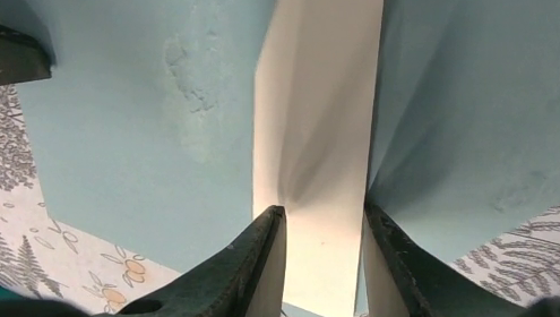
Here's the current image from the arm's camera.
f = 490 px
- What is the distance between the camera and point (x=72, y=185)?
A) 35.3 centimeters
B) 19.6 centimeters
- B)
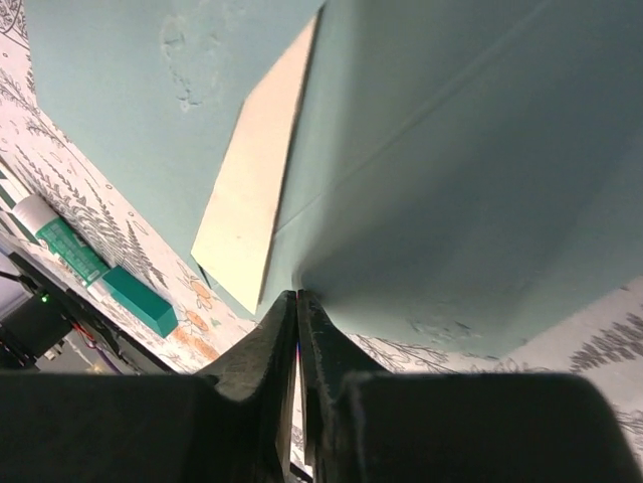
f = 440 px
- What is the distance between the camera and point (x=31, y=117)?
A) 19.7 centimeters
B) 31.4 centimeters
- A)
